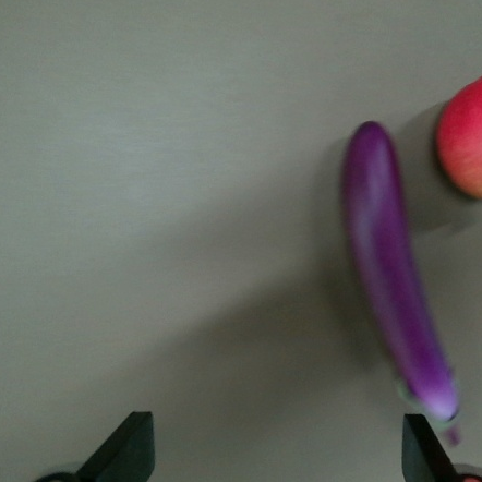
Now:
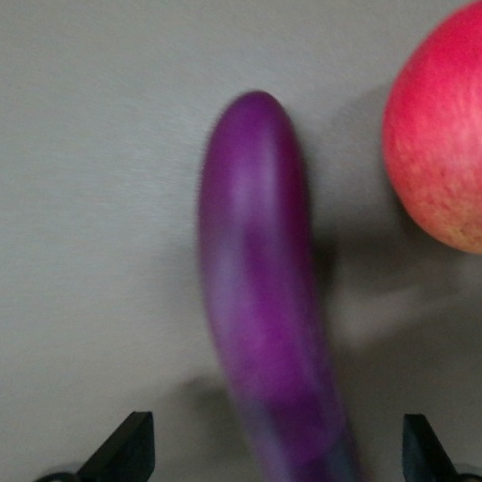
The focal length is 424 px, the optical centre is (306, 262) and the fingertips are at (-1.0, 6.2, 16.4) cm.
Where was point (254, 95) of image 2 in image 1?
[371, 124]
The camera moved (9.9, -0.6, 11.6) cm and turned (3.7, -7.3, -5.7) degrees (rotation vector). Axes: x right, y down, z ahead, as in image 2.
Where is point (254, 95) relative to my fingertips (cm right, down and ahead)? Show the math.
Same point in image 1: (371, 124)
Lens distortion: small
Corrected for the turn = (371, 124) rotated by (-3.7, 7.3, 5.7) degrees = (438, 160)
Shift in x = 438 - 254 = 184 px
Pixels from centre = 438 - 306 = 132 px
Depth = (focal length * move right - pixels from centre * move ahead) / shift = (424 * 9.9 - 132 * 11.6) / 184 = (4197.6 - 1531.2) / 184 = 2666.4 / 184 = 14.5 cm
Right of the camera = (x - centre x) * depth / focal length = (254 - 306) * 14.5 / 424 = -1.8 cm
Down from the camera = (y - centre y) * depth / focal length = (95 - 262) * 14.5 / 424 = -5.7 cm
From the fingertips = (right, down, depth) - fingertips = (-1.8, -5.7, 14.5) - (-1.0, 6.2, 16.4) = (-0.8, -11.9, -1.9) cm
Is that point where the fingertips would close? no
